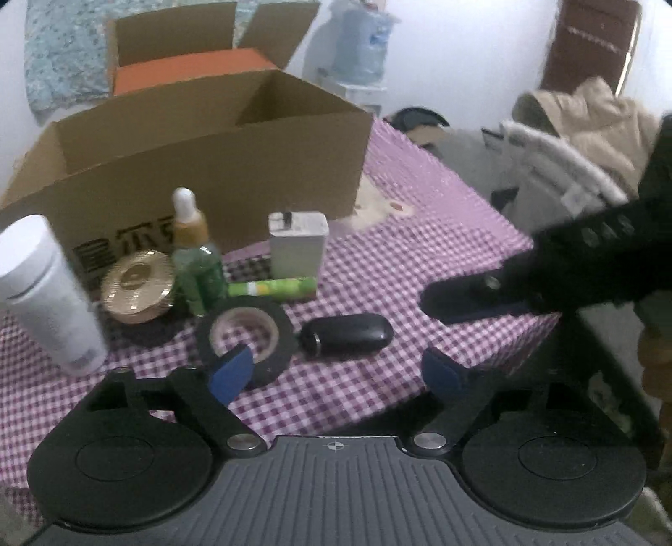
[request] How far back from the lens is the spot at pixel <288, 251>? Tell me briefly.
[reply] That's 22.6 centimeters.
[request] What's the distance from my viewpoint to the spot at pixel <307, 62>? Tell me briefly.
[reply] Roughly 131.9 centimeters from the viewpoint.
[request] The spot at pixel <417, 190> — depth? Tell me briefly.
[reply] 38.1 centimeters or so.
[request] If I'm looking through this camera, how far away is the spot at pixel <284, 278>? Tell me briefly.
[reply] That's 24.4 centimeters.
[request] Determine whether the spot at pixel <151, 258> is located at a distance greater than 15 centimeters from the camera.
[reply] Yes.
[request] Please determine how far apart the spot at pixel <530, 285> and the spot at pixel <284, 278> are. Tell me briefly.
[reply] Estimated: 18.1 centimeters.
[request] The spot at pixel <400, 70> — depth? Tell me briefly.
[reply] Somewhere near 159.9 centimeters.
